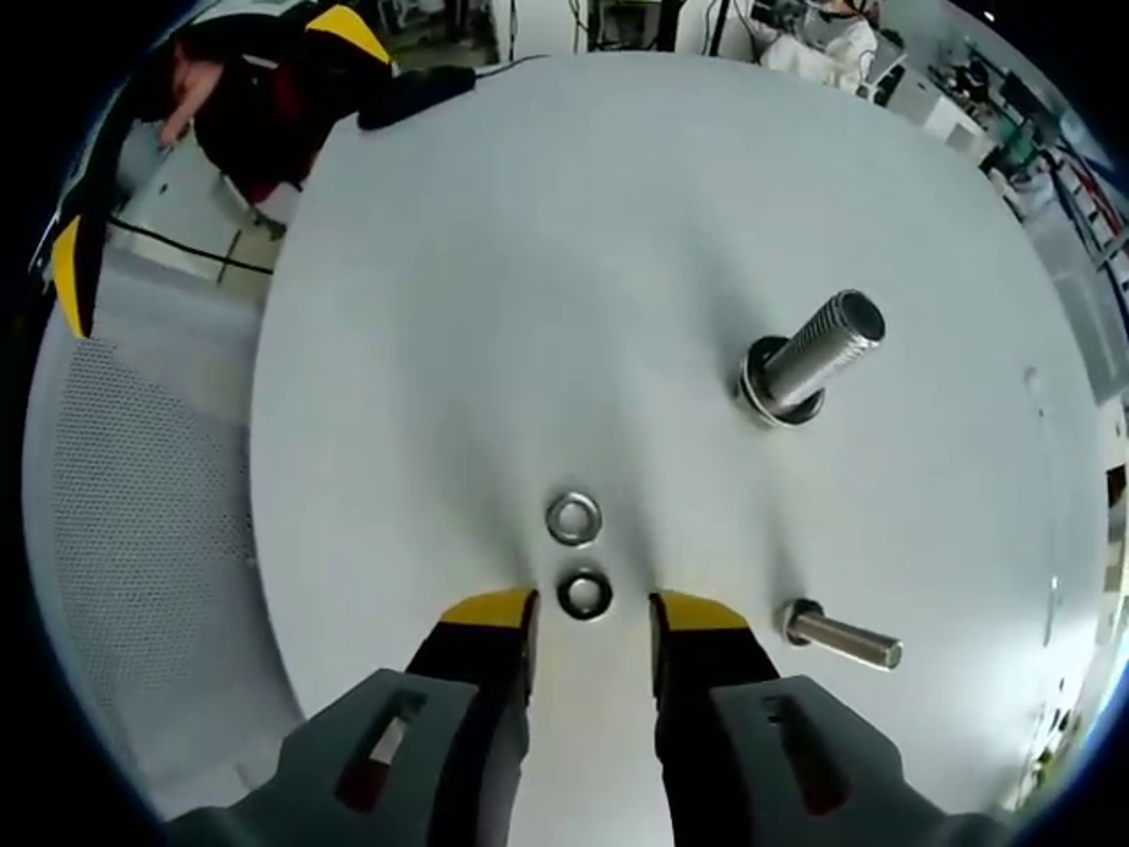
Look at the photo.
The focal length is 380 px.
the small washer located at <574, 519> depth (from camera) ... 12.9 centimetres
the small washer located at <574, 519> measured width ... 1.9 centimetres
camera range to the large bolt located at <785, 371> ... 10.7 centimetres
